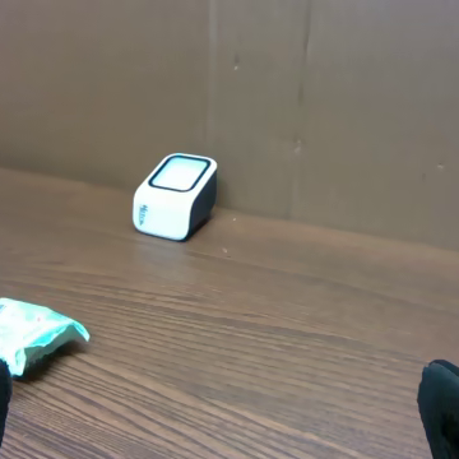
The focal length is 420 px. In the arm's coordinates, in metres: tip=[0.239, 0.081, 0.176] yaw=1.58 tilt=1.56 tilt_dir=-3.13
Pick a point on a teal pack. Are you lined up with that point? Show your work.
Teal pack: at (13, 330)
Where the gripper would land, going straight down: below the image
Offset right in the image ≈ -0.172 m
Offset up in the image ≈ 0.202 m
Image right, in the arm's axes = (cos(yaw), sin(yaw)) = (cos(1.58), sin(1.58)) = (-0.009, 1.000)
Image up, in the arm's axes = (-sin(yaw), cos(yaw)) = (-1.000, -0.009)
Move = offset right × image right + offset up × image up = -0.172 × (-0.009, 1.000) + 0.202 × (-1.000, -0.009) = (-0.200, -0.174) m
Goal = tip + move = (0.239, 0.081) + (-0.200, -0.174) = (0.039, -0.093) m
Length of the move = √((-0.200)² + (-0.174)²) = 0.265 m
Lined up (within 0.02 m)? 0.265 ≥ 0.02, so no
